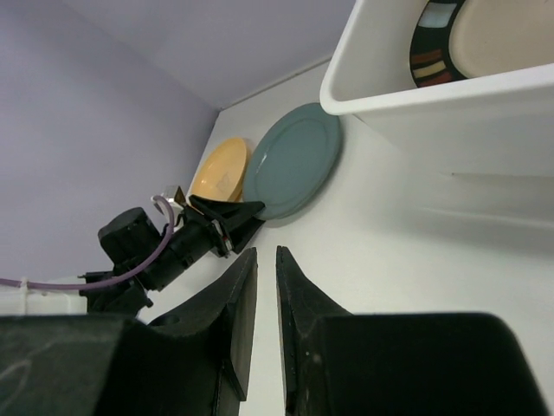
Which sits further from the lens, the teal plate at column 295, row 160 or the bin wall at column 467, row 113?
The teal plate

The yellow plate at column 220, row 170 is how far from the camera?
76.7 cm

What's the depth to the spot at pixel column 158, row 22?
72.7 cm

